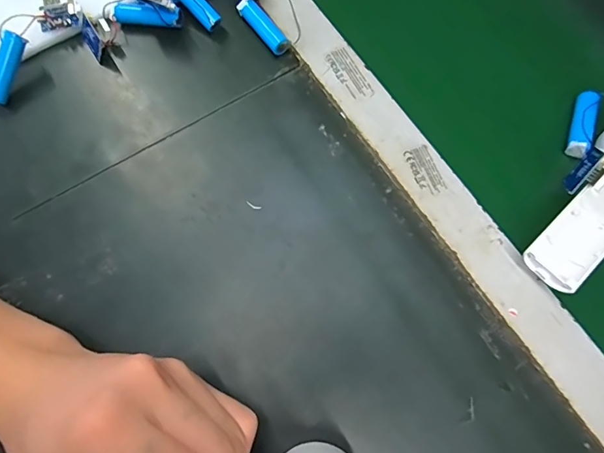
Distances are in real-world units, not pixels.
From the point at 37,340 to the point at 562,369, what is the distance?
29.3 centimetres

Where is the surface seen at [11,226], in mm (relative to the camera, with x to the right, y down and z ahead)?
(-194, 0, 280)

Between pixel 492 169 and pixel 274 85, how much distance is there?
0.372m

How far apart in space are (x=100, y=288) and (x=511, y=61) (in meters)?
0.514

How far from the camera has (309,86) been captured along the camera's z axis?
313 mm

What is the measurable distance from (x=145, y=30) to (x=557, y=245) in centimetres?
33.8

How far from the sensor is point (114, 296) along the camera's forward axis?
26.6cm

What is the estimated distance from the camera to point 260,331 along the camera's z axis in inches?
10.47

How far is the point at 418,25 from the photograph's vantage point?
0.499m

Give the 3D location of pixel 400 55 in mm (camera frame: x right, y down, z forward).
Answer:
(120, -209, 518)

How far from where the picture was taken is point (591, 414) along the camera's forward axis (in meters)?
0.251

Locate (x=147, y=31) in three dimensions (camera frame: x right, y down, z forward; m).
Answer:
(-0.124, -0.157, 0.337)

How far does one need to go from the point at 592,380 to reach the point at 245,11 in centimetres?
34.3

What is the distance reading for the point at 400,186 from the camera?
0.291m

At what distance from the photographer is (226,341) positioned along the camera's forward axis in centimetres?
26.2

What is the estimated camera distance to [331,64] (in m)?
0.322

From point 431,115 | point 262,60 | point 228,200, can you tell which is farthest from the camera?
point 431,115

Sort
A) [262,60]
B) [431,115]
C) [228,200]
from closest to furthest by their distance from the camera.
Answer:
1. [228,200]
2. [262,60]
3. [431,115]

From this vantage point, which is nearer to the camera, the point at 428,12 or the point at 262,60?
the point at 262,60

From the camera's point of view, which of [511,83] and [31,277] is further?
[511,83]

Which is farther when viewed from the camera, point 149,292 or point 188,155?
point 188,155

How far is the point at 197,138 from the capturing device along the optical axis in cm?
30.1

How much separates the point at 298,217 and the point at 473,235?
0.116 metres
